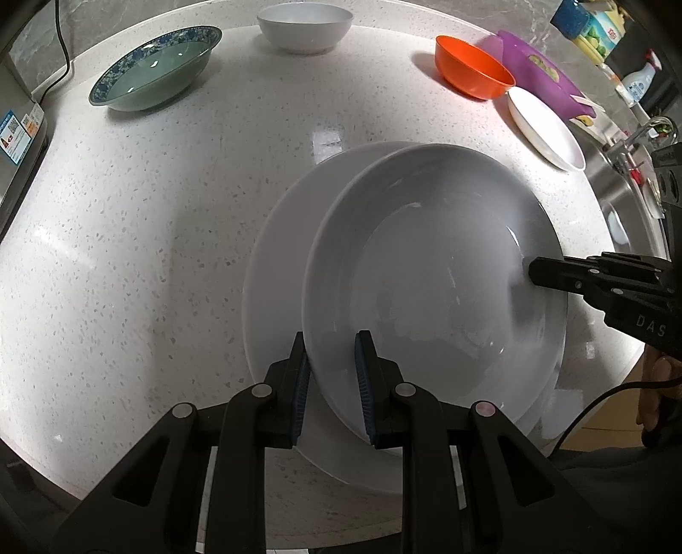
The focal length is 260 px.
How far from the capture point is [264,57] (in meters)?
0.214

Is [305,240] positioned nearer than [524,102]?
Yes

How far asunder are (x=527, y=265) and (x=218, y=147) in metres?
0.239

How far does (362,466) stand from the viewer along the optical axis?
0.102m

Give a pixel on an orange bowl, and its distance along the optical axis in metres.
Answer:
[473,68], 0.180 metres

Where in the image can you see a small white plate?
(545,127)

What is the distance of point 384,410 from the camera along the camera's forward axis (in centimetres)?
7.1

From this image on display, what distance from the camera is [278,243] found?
0.413 ft

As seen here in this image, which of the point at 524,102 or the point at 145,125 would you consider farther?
the point at 524,102

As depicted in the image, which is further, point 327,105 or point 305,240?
point 327,105

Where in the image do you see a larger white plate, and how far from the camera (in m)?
[281, 255], 0.125 m

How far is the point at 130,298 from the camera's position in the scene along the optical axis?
13.3 cm

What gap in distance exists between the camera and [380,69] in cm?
22.6

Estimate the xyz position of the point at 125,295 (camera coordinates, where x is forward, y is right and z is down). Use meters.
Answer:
(0.132, -0.137, 0.015)

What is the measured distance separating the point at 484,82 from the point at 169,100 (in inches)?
13.01

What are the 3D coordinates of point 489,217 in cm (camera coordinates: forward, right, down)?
(14.4, 10.0, -3.6)

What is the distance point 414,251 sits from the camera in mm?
140

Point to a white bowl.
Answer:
(305, 25)

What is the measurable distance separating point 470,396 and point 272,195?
0.578 ft

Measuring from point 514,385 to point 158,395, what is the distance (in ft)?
0.722

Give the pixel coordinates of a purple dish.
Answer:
(537, 72)

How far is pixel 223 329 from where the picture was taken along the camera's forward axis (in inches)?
5.40

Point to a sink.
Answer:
(617, 183)
